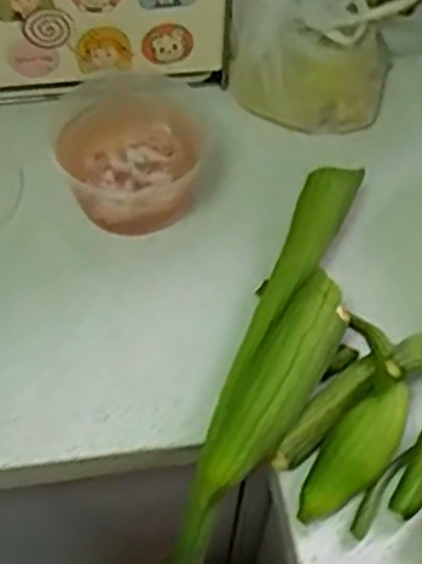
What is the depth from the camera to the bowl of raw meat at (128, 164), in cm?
81.2
